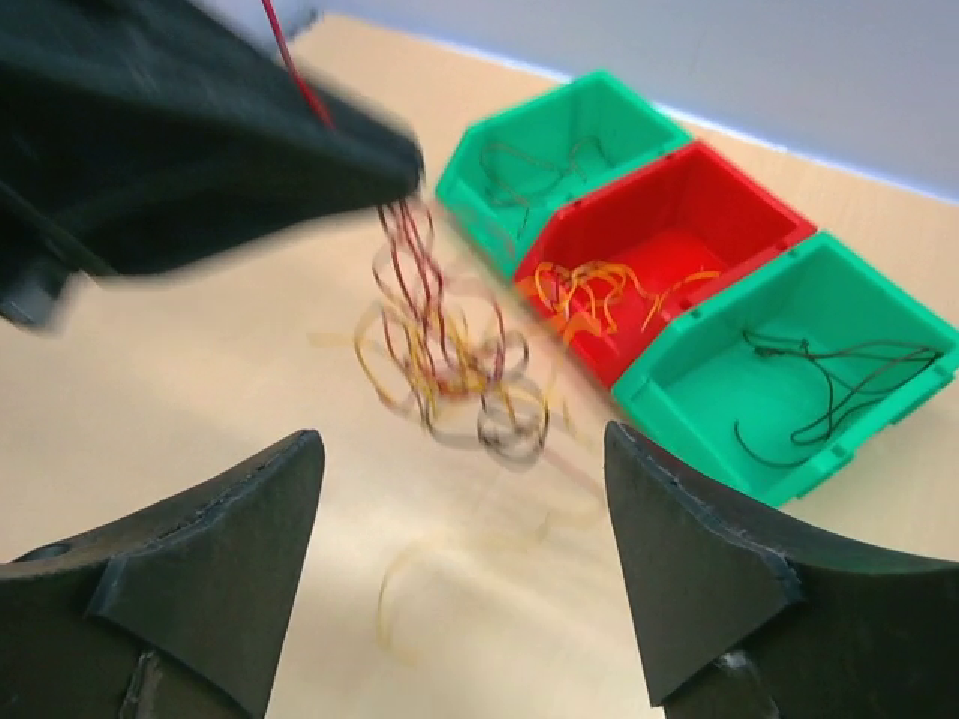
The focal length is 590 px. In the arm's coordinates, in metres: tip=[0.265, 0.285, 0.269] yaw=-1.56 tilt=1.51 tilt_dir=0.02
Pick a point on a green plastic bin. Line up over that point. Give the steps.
Green plastic bin: at (700, 381)
Spot straight below the gripper: (500, 642)
Offset right in the image: about 0.149 m
Offset up in the image: about 0.170 m
Image right, in the arm's axes = (cos(yaw), sin(yaw)) = (cos(-1.56), sin(-1.56)) = (0.011, -1.000)
Image up, in the arm's axes = (-sin(yaw), cos(yaw)) = (1.000, 0.011)
Move = offset right * image right + offset up * image up = 0.149 * (0.011, -1.000) + 0.170 * (1.000, 0.011) = (0.172, -0.147) m
Target = tip + move = (0.265, 0.285) + (0.172, -0.147) = (0.437, 0.138) m
Length of the move = sqrt(0.172^2 + (-0.147)^2) = 0.226 m
Already lined up (within 0.02 m)? 0.226 >= 0.02, so no
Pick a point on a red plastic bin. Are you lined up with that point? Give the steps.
Red plastic bin: at (684, 220)
Spot straight below the gripper: (500, 642)
Offset right in the image: about 0.164 m
Offset up in the image: about 0.322 m
Image right, in the arm's axes = (cos(yaw), sin(yaw)) = (cos(-1.56), sin(-1.56)) = (0.011, -1.000)
Image up, in the arm's axes = (-sin(yaw), cos(yaw)) = (1.000, 0.011)
Move = offset right * image right + offset up * image up = 0.164 * (0.011, -1.000) + 0.322 * (1.000, 0.011) = (0.324, -0.160) m
Target = tip + move = (0.265, 0.285) + (0.324, -0.160) = (0.589, 0.125) m
Length of the move = sqrt(0.324^2 + (-0.160)^2) = 0.361 m
Lined up (within 0.02 m)? 0.361 >= 0.02, so no
